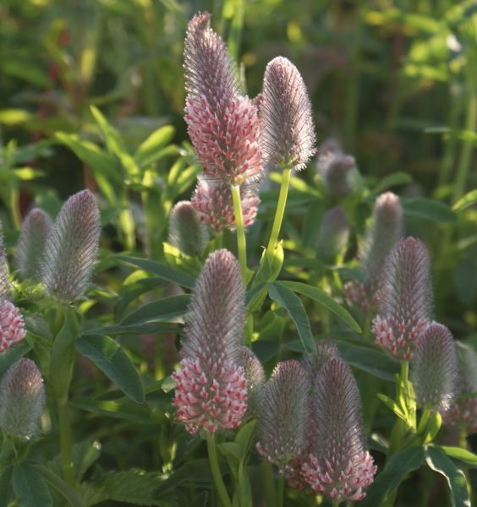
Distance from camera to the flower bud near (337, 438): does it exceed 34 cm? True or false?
true

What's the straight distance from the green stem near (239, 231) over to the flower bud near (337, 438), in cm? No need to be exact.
About 8 cm.

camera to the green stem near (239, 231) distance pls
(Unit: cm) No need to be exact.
I'd estimate 50 cm.

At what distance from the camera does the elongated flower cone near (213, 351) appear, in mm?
That's 461 mm.

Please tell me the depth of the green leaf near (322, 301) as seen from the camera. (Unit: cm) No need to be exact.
50 cm or so.

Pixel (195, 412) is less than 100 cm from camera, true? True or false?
true

